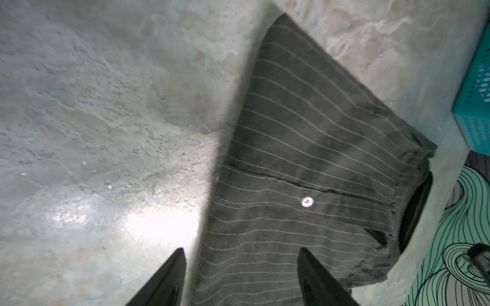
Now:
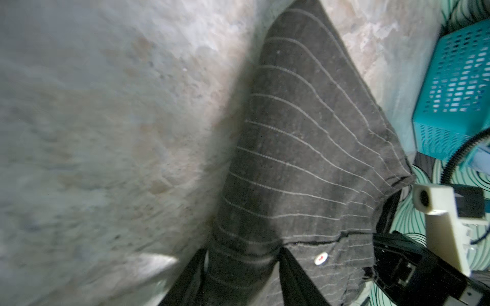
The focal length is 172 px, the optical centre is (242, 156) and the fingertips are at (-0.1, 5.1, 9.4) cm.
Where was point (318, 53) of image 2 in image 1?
[291, 48]
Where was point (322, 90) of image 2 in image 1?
[299, 72]
